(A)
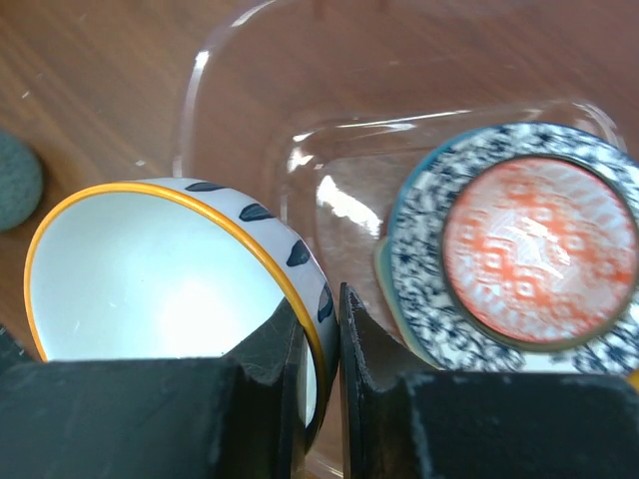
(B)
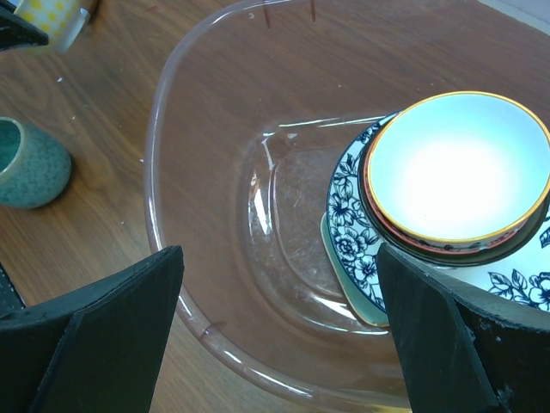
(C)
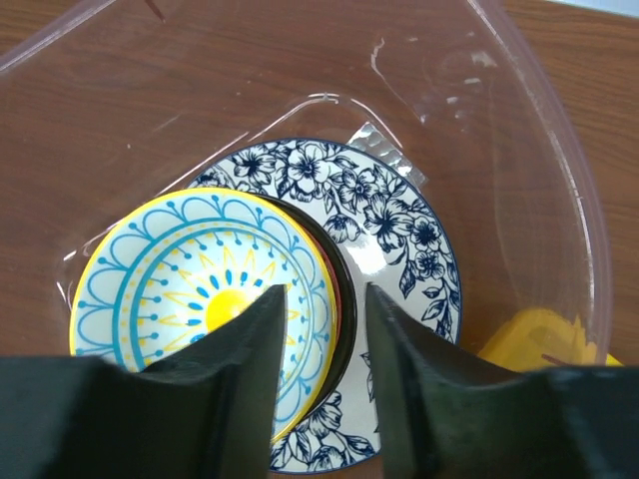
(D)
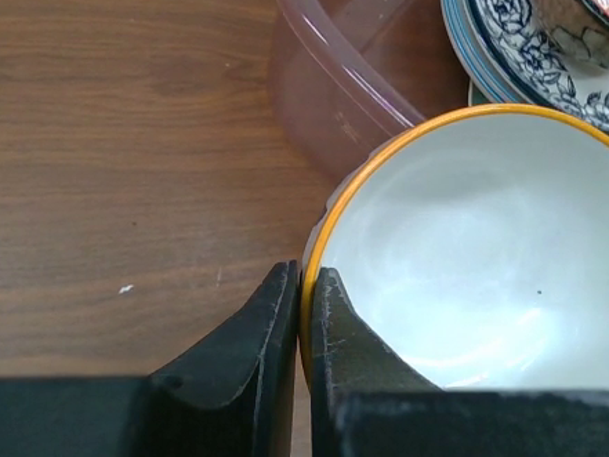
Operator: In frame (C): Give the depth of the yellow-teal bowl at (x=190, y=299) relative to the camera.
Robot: 21.5 centimeters
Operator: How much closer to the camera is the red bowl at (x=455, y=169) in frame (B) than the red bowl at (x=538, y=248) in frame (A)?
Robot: 4.8 centimeters
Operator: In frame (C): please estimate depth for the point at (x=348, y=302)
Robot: 19.5 centimeters
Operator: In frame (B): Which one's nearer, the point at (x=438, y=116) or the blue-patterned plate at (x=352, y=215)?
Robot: the point at (x=438, y=116)
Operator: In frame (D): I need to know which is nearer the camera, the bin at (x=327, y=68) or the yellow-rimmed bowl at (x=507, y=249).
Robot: the yellow-rimmed bowl
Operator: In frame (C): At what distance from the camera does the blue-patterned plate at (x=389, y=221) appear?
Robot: 26.1 centimeters
